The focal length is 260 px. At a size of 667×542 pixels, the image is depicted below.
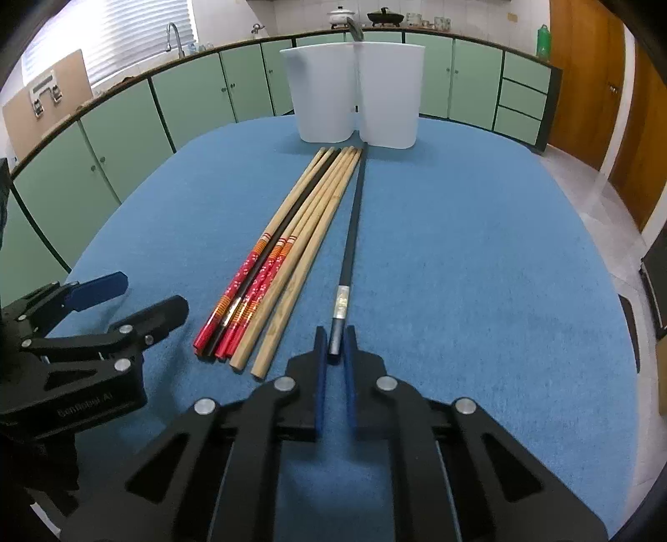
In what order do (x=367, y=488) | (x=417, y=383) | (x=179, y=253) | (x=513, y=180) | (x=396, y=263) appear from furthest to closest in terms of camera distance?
(x=513, y=180), (x=179, y=253), (x=396, y=263), (x=417, y=383), (x=367, y=488)

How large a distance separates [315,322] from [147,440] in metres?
0.126

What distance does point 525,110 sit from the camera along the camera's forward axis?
1156 millimetres

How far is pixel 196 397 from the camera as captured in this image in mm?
111

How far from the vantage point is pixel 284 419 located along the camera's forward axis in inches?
2.63

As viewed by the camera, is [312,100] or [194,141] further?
[194,141]

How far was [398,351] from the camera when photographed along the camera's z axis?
4.82 inches

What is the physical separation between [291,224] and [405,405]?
0.480 ft

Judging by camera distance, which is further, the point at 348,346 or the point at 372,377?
the point at 348,346

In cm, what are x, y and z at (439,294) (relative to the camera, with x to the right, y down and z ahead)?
(6.1, 1.3, 14.0)

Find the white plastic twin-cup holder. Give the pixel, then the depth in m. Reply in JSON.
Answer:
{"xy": [354, 91], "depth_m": 0.225}

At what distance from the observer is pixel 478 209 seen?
0.612 feet

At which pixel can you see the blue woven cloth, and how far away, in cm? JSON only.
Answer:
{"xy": [479, 271], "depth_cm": 14.8}

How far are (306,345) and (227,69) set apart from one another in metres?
1.760

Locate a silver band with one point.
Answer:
[341, 302]

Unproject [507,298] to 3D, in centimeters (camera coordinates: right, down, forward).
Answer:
(10.8, 1.6, 13.4)

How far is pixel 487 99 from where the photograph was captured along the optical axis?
127.5cm

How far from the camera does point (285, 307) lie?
13.9 centimetres

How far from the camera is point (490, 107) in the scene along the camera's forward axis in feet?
4.298

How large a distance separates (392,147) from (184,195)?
0.781ft
